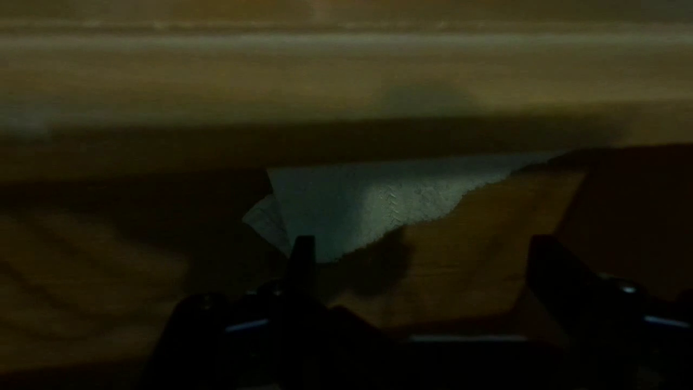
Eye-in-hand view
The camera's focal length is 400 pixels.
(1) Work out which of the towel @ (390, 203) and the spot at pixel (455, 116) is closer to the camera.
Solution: The spot at pixel (455, 116)
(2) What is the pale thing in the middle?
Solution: It looks like a piece of thin white paper or cloth with a ragged edge.
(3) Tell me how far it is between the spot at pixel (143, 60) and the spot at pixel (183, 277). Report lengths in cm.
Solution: 25.2 centimeters
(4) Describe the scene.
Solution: The view is very dark and shows wooden surfaces, with a lighter ledge running across the upper part. A pale, ragged-edged sheet sticks out from beneath the ledge. The black fingers of a gripper are visible along the bottom.
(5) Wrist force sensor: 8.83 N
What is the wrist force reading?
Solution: The wrist force sensor reads 8.83 N.
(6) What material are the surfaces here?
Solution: They look like wood, with some grain visible.
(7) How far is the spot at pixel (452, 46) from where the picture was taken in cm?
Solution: 8.8 centimeters
